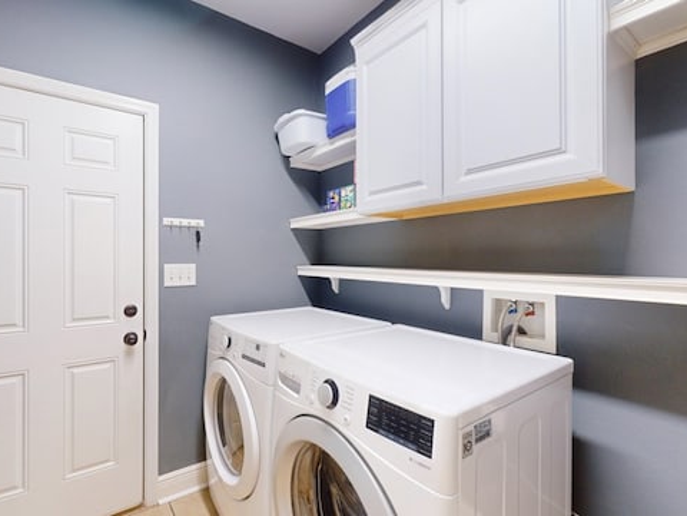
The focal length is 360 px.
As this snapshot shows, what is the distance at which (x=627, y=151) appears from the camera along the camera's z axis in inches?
43.2

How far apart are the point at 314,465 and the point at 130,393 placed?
1.06 meters

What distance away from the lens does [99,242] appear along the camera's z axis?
1.56 meters

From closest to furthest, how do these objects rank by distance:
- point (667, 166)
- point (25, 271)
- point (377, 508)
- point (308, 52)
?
point (377, 508) < point (667, 166) < point (25, 271) < point (308, 52)

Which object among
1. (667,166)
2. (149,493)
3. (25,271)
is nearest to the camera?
(667,166)

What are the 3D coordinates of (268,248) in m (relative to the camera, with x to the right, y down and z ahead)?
(-0.47, -0.06, 2.13)

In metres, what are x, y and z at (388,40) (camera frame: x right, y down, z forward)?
(0.16, -0.82, 1.40)

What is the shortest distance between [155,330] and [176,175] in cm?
80

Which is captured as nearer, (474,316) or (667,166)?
(667,166)

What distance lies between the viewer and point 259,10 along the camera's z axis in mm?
1927

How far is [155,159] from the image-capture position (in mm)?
1700

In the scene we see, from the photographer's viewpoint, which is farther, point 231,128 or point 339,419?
point 231,128

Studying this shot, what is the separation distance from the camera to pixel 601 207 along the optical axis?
4.07ft

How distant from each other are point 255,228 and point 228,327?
0.70 meters

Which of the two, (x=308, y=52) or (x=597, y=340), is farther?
(x=308, y=52)

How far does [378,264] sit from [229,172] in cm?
98

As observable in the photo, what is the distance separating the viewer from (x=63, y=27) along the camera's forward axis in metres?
1.46

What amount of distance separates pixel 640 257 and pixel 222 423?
1.73 meters

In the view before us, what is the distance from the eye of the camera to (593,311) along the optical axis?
1.25 meters

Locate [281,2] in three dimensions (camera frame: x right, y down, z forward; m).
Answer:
(-0.34, -1.35, 1.87)

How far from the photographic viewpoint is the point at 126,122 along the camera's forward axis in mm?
1628

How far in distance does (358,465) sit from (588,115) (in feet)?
3.30

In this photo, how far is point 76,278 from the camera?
4.93ft
